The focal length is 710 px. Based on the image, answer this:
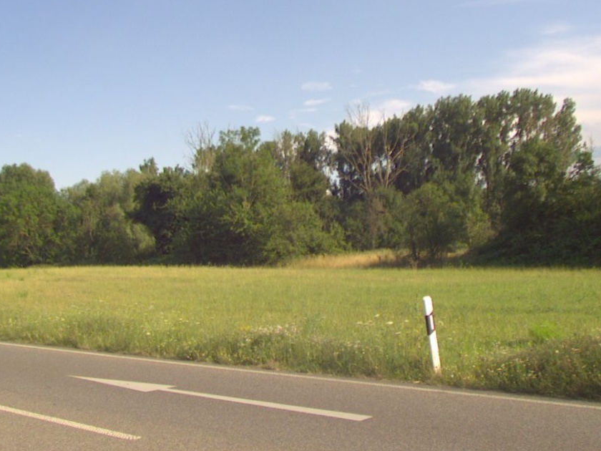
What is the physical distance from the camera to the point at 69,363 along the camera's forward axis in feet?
36.9

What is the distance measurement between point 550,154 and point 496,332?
1371 inches

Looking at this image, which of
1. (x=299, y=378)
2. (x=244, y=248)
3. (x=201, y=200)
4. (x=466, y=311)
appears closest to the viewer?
(x=299, y=378)

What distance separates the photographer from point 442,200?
48.8 m

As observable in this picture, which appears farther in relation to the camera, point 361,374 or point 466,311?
point 466,311

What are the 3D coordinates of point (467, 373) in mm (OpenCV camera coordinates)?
(2003, 1737, 8715)

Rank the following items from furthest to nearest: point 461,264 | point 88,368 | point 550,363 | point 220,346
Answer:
point 461,264
point 220,346
point 88,368
point 550,363

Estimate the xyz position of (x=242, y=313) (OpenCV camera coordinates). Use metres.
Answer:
(-1.50, 2.21, 18.21)

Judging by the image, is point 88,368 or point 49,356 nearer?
point 88,368

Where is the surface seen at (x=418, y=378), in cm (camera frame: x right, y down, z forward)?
(147, 188, 908)

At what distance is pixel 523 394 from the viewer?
8116 mm

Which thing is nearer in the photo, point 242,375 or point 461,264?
point 242,375

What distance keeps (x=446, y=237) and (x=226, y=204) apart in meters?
24.4

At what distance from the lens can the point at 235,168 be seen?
213ft

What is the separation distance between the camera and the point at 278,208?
206ft

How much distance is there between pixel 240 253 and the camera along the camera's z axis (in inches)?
2646

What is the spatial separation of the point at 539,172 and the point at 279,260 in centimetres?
2920

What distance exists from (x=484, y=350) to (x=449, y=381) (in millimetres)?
2094

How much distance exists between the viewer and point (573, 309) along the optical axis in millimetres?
15660

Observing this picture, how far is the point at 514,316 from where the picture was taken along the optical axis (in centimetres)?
1470

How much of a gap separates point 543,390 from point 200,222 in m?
64.6

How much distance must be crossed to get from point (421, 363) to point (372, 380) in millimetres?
753

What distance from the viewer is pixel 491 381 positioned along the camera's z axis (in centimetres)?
868
